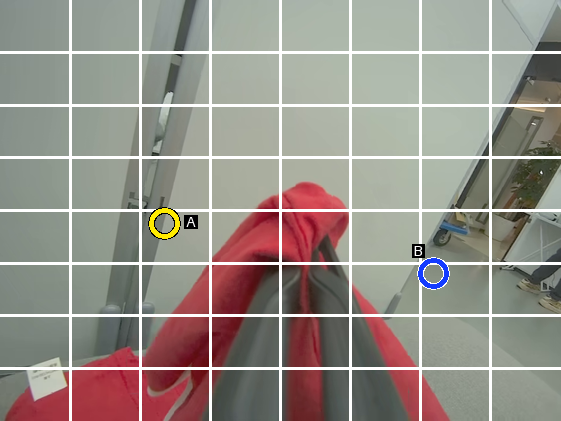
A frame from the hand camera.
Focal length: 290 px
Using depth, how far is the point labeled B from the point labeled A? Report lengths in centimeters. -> Approx. 236.1 centimetres.
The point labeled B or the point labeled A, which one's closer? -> The point labeled A.
